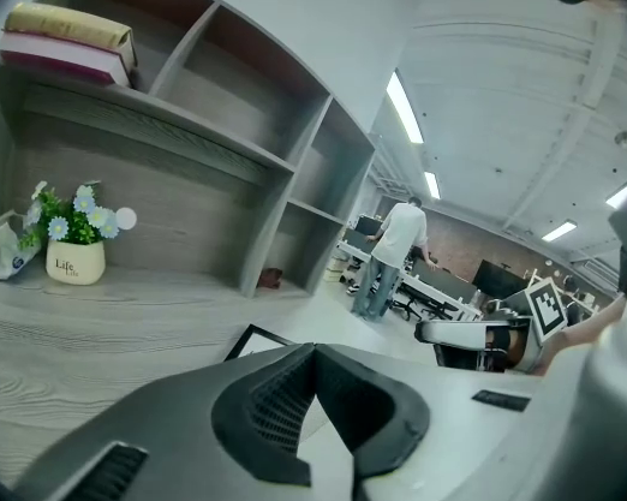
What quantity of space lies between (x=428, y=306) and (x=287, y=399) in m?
4.104

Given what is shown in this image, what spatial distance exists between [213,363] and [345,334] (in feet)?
1.128

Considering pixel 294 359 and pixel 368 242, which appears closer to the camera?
pixel 294 359

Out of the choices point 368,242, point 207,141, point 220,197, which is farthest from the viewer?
point 368,242

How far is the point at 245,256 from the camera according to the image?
0.488 m

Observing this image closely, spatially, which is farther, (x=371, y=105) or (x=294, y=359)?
(x=371, y=105)

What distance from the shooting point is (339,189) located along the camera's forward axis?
2.093 feet

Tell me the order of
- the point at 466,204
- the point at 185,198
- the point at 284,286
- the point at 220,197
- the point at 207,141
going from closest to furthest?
the point at 207,141 → the point at 185,198 → the point at 220,197 → the point at 284,286 → the point at 466,204

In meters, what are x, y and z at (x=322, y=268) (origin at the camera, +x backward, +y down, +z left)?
(-0.638, 0.064, -0.032)

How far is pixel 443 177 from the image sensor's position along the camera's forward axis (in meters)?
3.377

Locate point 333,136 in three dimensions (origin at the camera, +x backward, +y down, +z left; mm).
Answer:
(-564, -396, -68)

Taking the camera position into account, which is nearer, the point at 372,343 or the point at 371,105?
the point at 372,343

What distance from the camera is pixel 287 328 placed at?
40.2cm

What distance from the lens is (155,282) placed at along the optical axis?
1.089ft

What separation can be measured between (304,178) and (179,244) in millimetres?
422

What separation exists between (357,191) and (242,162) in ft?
1.220

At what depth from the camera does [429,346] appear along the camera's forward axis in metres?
2.126

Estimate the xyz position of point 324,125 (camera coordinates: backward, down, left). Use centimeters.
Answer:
(-51.6, -40.4, -3.7)

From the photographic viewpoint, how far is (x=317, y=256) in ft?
2.159

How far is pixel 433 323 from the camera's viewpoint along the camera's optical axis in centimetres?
17.1

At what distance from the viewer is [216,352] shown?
10.16 inches

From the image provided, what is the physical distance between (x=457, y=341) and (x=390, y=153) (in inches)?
170.80

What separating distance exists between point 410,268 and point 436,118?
225.1cm
